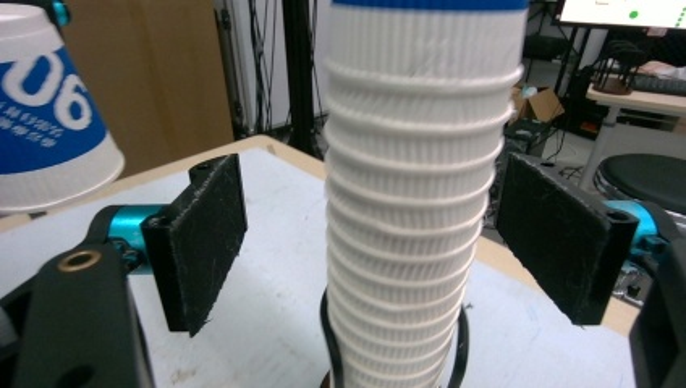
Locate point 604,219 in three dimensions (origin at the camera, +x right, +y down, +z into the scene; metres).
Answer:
(0.054, 0.005, 0.072)

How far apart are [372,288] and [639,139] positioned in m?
1.74

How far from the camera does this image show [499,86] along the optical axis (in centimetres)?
11.9

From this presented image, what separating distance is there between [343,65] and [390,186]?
0.05 metres

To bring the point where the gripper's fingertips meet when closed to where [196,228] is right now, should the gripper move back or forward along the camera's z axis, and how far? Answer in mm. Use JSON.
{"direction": "back", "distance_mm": 33}

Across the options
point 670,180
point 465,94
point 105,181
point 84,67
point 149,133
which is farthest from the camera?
point 149,133

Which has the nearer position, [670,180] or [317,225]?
[317,225]

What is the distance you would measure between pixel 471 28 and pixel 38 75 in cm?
20.3

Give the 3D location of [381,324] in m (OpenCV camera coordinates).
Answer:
(0.019, 0.064, 0.173)

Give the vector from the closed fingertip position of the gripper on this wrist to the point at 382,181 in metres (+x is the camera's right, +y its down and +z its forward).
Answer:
(0.007, -0.011, 0.024)

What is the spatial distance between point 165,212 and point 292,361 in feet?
0.96

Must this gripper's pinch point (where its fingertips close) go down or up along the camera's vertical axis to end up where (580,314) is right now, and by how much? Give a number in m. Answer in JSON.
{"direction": "down", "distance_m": 0.021}

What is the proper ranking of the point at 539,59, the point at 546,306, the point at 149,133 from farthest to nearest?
1. the point at 539,59
2. the point at 149,133
3. the point at 546,306

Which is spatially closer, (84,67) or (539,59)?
(84,67)

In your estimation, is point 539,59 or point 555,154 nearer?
point 555,154

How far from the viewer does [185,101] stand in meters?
1.87

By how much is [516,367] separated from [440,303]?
0.721 feet

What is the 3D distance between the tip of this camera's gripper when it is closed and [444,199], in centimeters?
3.8

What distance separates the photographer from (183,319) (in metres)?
0.08

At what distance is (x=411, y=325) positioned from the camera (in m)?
0.17

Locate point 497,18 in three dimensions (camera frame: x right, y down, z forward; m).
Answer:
(0.048, -0.054, 0.108)

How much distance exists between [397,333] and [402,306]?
0.064 ft

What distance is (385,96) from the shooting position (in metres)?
0.12

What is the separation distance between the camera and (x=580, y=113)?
247.4 centimetres

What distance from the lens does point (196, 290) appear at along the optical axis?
0.263 feet

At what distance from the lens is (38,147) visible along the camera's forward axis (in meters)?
0.18

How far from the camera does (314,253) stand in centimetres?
45.9
